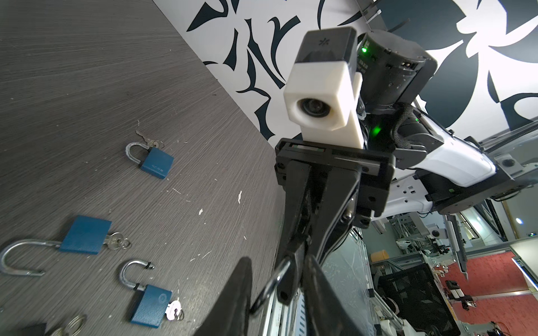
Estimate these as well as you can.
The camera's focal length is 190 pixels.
Question: Which of the blue lock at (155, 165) or the textured blue padlock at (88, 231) leaves more empty space between itself and the top of the image?
Answer: the textured blue padlock

Question: Does the textured blue padlock fail to be farther from the lens than the key at (155, 144)?
Answer: yes

Question: Compared with the textured blue padlock, does the key at (155, 144) need the focus ring turned more toward infinity?
Answer: yes

Question: With pixel columns counted from the left edge, is the centre column minus the textured blue padlock's column positive or negative?
Answer: positive

Question: Which way should a virtual pan shift the view, right or left, so that the blue lock drifts toward the centre?
Answer: left

